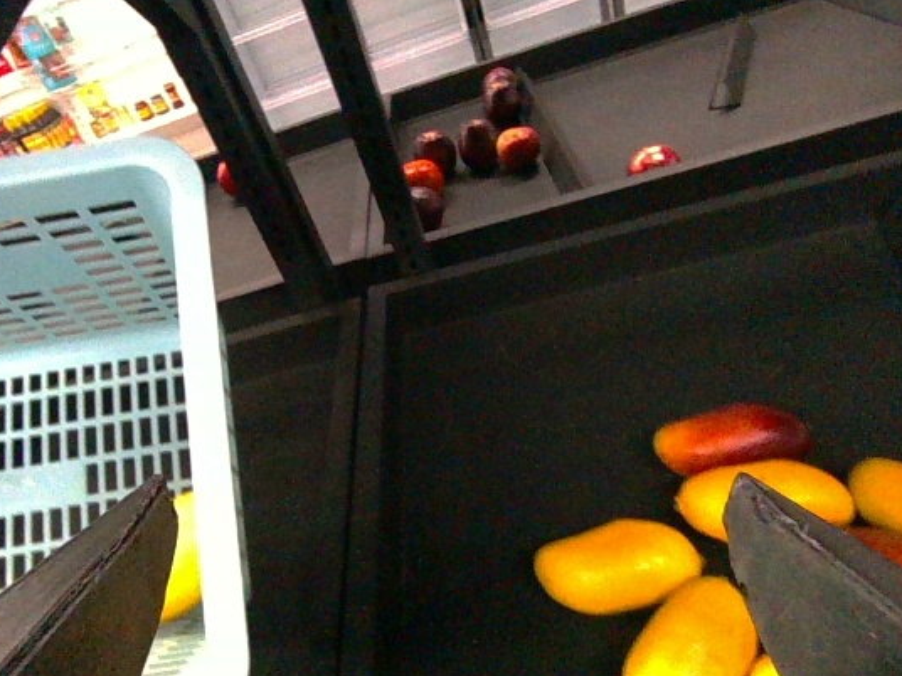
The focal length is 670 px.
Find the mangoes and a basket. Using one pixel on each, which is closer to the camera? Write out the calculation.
Mangoes: at (623, 564), depth ≈ 49.3 cm
Basket: at (202, 438), depth ≈ 30.7 cm
Depths: 30.7 < 49.3
Answer: basket
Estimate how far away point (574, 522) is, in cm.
57.4
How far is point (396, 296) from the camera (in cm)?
83.8
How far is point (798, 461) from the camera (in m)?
0.524
